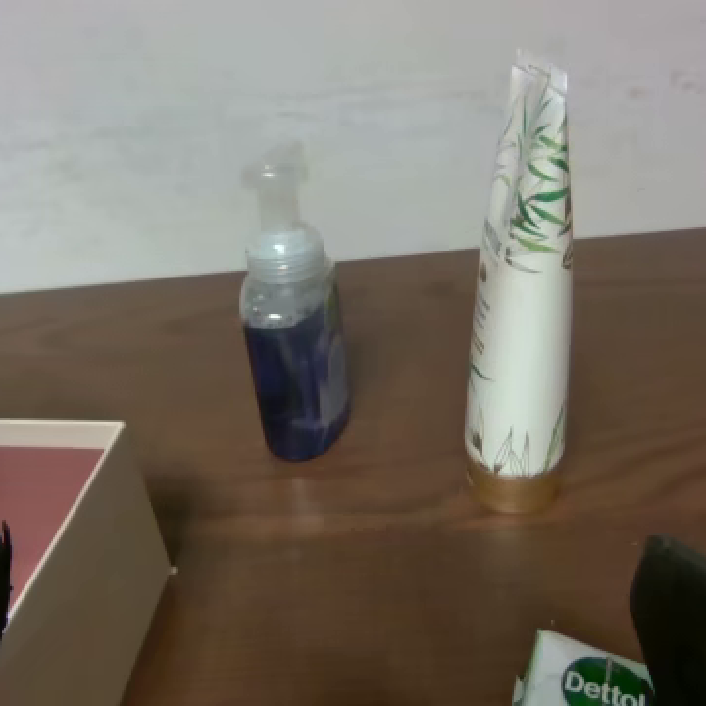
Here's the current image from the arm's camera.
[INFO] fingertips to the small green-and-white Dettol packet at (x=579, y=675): 89 mm to the right; 120 mm down; 79 mm forward.
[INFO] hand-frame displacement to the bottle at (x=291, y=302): 15 mm to the left; 42 mm down; 235 mm forward.
